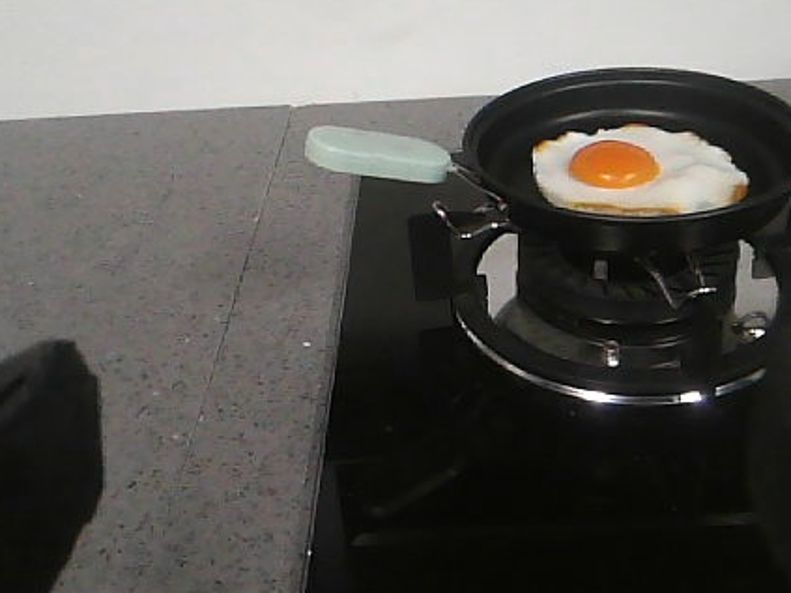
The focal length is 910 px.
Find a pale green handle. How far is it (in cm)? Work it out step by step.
Position in the image: (337, 148)
Opposite edges: (305, 144), (449, 164)
Size in pixels = sqrt((449 - 305)^2 + (164 - 144)^2) = 145 px
Actual size: about 6.4 cm
Depth = focal length * actual size / size in pixels = 910 * 6.4 / 145 = 40.2 cm
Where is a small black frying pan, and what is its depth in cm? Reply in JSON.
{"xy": [765, 135], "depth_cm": 45.8}
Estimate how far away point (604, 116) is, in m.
0.510
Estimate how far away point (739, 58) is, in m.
0.710
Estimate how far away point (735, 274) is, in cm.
46.4
